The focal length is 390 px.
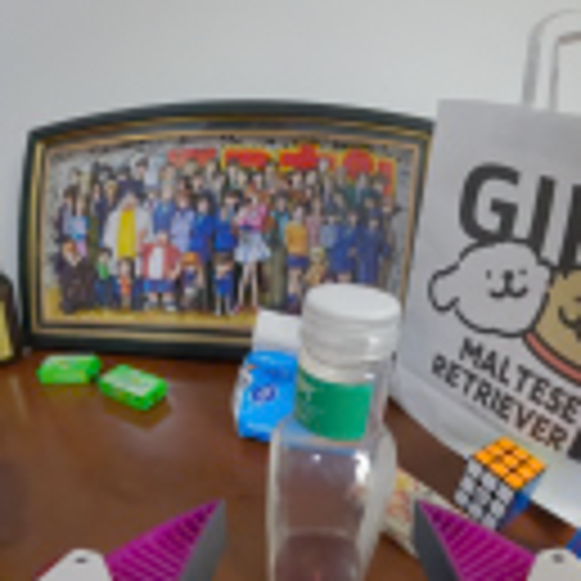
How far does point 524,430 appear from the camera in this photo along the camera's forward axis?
0.944 feet

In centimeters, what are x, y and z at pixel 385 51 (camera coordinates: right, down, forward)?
(12.7, -36.1, 49.0)

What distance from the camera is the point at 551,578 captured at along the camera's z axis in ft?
0.202

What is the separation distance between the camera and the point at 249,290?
50.6 centimetres

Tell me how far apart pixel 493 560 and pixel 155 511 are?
10.75 inches

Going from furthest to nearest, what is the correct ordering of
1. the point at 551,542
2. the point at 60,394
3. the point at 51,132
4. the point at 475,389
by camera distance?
the point at 51,132 → the point at 60,394 → the point at 475,389 → the point at 551,542

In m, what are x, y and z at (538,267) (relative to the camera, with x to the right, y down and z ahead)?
(0.201, -0.027, 0.278)

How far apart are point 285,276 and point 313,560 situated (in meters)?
0.369

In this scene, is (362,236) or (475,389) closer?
(475,389)

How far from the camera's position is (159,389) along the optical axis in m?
0.414

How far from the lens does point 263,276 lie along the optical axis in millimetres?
504

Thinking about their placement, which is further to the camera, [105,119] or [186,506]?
[105,119]

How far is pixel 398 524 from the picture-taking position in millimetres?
251

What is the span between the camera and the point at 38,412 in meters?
0.374

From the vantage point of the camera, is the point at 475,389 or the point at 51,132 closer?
the point at 475,389

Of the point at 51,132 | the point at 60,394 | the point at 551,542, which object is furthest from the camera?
the point at 51,132

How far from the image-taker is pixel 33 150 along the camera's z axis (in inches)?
18.25

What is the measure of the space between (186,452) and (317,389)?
244mm

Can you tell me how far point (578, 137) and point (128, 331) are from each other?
561 mm

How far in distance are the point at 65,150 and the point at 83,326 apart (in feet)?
0.871

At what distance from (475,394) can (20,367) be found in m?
0.588

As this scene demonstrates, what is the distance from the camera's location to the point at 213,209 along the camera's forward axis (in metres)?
0.497

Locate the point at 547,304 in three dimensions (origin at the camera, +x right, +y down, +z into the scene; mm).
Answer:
(208, 3, 273)
